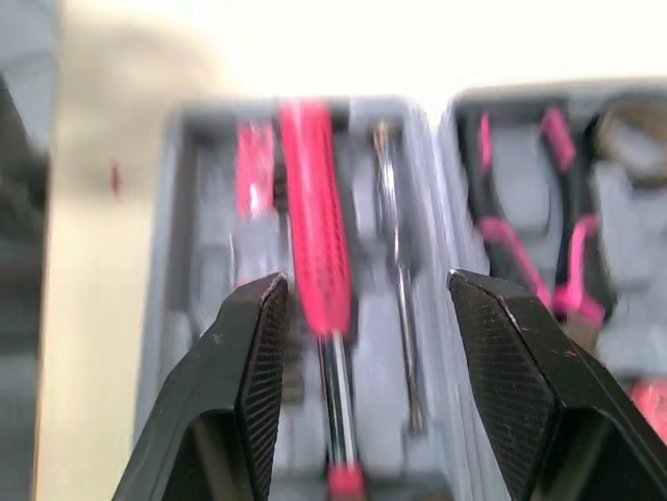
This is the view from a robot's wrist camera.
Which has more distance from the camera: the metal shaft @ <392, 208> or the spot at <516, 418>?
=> The metal shaft @ <392, 208>.
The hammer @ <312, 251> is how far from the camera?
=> Roughly 16.4 centimeters.
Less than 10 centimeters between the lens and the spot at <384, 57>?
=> No.
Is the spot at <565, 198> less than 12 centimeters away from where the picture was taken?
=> No.
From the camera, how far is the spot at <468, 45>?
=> Roughly 20.9 centimeters.
